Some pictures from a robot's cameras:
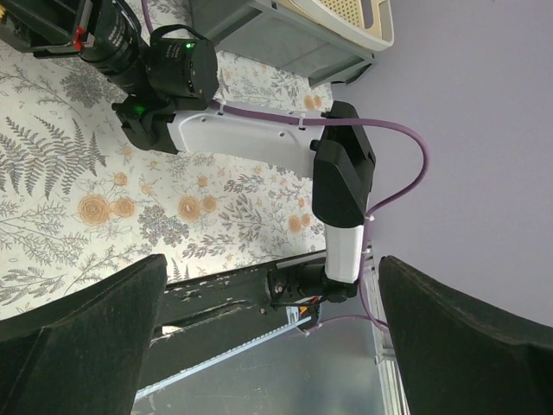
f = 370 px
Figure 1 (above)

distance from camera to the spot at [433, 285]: 105 mm
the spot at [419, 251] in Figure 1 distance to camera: 916 mm
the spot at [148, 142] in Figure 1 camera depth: 438 mm
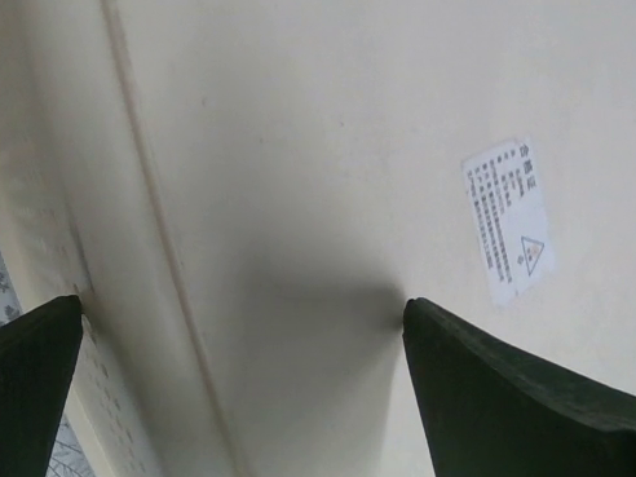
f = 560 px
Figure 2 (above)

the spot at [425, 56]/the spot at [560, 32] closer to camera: the spot at [425, 56]
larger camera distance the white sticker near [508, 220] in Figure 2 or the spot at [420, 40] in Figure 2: the white sticker near [508, 220] in Figure 2
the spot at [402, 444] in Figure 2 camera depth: 152 mm
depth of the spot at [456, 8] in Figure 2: 156 mm
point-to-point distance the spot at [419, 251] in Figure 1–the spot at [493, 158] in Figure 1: 271 mm
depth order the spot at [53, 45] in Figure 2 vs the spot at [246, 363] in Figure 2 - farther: the spot at [246, 363] in Figure 2
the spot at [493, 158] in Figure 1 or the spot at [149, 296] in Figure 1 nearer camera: the spot at [149, 296] in Figure 1
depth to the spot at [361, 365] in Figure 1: 879 mm
